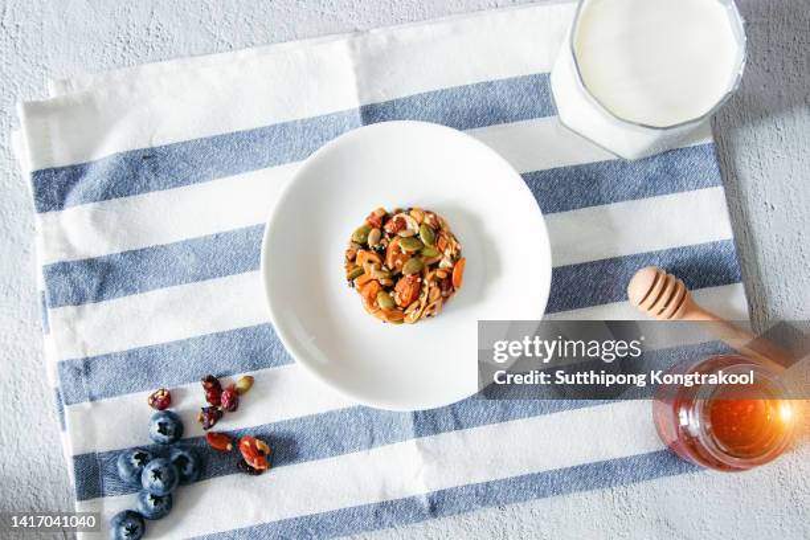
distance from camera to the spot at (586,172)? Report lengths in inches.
24.3 inches, roughly.
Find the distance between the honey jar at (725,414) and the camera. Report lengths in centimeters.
About 58.4 centimeters.
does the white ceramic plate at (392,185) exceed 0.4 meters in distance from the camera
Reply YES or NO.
YES
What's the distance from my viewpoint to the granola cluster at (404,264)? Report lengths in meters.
0.583 meters from the camera.
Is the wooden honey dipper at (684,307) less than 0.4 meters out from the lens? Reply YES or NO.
NO
